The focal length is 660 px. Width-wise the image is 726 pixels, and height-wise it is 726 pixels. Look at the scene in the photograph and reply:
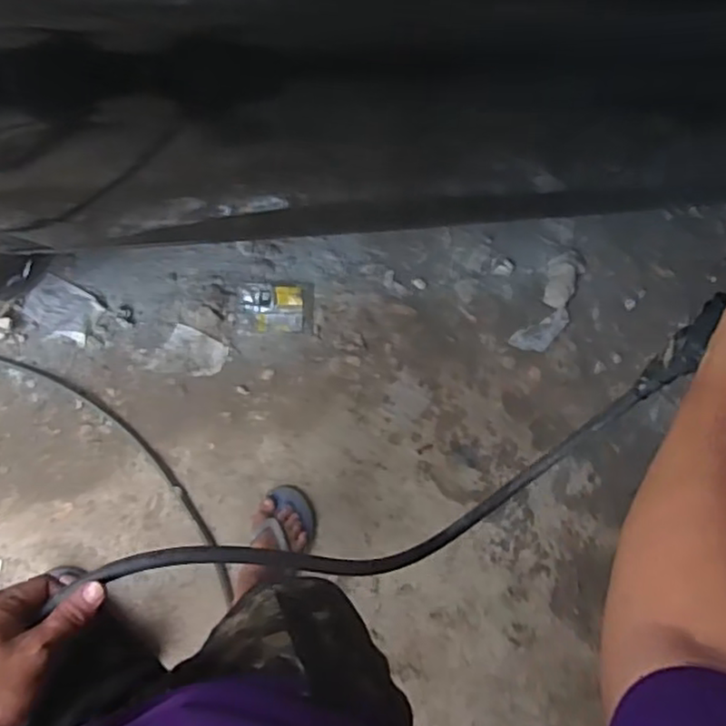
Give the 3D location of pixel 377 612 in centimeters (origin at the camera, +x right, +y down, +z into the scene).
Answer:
(3.2, 53.5, 142.3)

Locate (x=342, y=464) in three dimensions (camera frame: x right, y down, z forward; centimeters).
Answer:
(-4.5, 22.4, 146.5)

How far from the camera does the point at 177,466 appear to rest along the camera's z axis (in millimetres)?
1413

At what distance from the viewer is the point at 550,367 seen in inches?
61.28

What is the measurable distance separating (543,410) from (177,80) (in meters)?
1.10

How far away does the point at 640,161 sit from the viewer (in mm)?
1455

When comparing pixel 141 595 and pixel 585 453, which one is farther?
pixel 585 453

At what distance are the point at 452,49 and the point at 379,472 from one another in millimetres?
916

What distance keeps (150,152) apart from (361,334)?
2.006 feet

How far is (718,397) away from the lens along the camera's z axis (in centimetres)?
47.9

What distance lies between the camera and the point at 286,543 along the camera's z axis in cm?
138.8

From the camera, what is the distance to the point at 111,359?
4.654 ft

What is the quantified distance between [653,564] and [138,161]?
53.09 inches

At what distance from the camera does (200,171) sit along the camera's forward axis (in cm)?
147.3

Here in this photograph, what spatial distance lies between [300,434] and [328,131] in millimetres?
679

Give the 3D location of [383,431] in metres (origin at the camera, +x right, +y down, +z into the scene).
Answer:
(0.045, 0.152, 1.473)

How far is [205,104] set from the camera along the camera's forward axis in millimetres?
1431

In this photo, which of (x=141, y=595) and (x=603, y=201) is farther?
(x=603, y=201)

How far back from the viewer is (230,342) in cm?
145.1

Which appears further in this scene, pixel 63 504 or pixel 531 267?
pixel 531 267

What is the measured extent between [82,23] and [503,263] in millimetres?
1017
